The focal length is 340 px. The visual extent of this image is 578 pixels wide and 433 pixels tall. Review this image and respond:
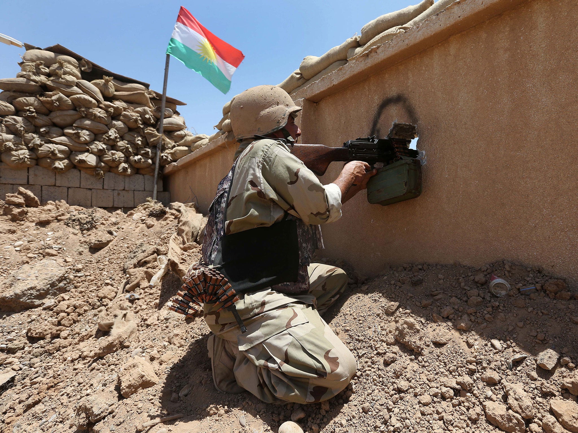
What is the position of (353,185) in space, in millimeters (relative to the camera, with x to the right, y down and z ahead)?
(402, -197, 2105)

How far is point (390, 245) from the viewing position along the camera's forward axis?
2375mm

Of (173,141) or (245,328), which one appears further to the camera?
(173,141)

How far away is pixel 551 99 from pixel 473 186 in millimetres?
543

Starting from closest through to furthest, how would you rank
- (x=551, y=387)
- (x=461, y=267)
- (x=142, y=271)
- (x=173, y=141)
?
(x=551, y=387) → (x=461, y=267) → (x=142, y=271) → (x=173, y=141)

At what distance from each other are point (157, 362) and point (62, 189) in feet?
16.0

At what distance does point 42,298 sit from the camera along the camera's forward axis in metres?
3.68

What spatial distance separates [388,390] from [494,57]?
6.05ft

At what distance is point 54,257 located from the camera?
4.24 m

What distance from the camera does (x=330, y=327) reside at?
1.99 m

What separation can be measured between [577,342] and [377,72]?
2055 millimetres

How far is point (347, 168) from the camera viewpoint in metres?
2.08

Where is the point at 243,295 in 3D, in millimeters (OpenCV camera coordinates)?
(-233, 406, 1718)

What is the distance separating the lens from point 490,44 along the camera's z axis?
1.89 metres

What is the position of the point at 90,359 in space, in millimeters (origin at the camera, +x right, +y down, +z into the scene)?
(-1585, 1145, 2686)

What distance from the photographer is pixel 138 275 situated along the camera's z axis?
3596 mm

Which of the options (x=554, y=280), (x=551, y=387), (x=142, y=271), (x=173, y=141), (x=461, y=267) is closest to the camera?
(x=551, y=387)

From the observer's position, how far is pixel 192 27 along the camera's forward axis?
6.73 meters

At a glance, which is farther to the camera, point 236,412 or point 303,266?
point 303,266

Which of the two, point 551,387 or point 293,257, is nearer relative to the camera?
point 551,387

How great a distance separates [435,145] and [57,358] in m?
3.48

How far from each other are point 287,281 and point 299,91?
204 cm

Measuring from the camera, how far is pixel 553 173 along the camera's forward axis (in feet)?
5.36
